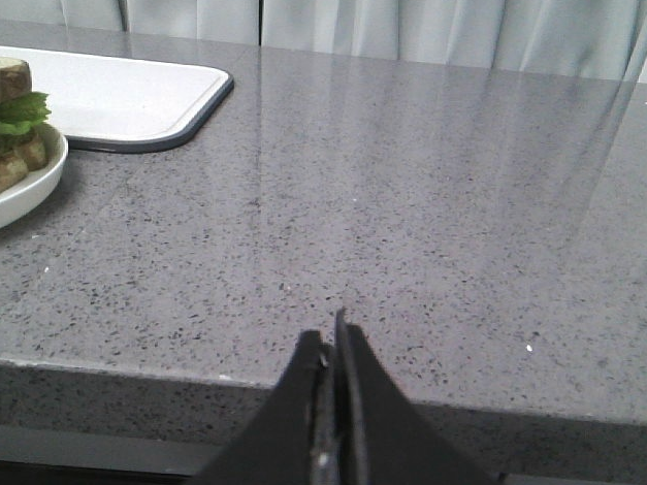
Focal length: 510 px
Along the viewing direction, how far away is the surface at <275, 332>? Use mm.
221 mm
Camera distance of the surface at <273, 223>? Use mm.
301 mm
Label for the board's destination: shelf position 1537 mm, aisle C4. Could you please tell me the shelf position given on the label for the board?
The shelf position is 1537 mm.
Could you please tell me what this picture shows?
A speckled countertop with a flat board and a dish holding what looks like a sandwich with lettuce at the left, and the dark tips of a gripper at the bottom edge.
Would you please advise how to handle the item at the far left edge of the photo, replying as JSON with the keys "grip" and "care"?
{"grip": "hold the dish by its rim", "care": "keep it level so the food does not slide off"}
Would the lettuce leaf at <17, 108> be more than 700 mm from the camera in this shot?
no
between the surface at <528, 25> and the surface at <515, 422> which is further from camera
the surface at <528, 25>
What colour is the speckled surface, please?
The speckled surface is grey.
